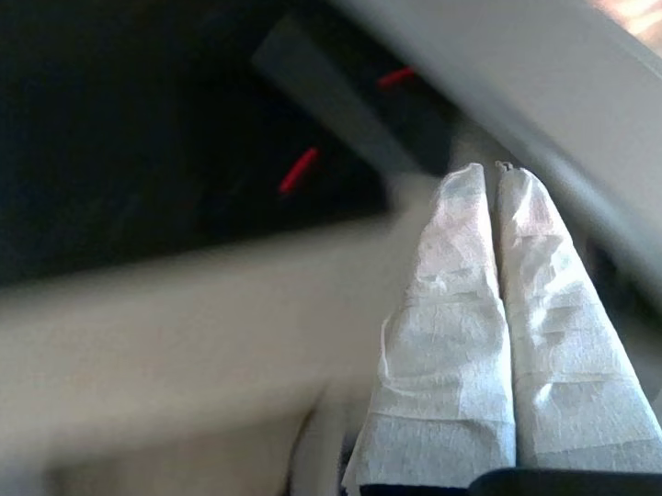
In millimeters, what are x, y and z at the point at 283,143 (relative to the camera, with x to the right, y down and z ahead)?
(-28, -67, 384)

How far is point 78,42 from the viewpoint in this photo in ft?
1.381

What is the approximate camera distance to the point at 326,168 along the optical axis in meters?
0.378

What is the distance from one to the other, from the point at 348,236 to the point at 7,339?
0.236m

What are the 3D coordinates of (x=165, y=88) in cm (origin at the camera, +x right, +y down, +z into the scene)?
(-10.6, -10.5, 40.5)

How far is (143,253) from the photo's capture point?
0.407 metres

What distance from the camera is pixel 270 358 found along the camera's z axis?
386 millimetres

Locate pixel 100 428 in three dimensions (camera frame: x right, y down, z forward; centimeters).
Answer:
(-14.4, 11.5, 41.2)

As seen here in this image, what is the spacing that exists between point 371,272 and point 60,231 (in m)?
0.208

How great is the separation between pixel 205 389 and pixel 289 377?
5.5 cm

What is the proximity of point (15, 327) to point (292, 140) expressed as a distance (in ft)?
0.724

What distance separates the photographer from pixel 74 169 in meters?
0.419

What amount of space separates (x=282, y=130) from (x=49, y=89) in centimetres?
16.4

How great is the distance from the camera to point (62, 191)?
16.59 inches

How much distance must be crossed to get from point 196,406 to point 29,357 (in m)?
0.117

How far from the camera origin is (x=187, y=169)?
1.314ft

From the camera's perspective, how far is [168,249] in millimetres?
403

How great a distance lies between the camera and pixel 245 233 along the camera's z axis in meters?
0.390
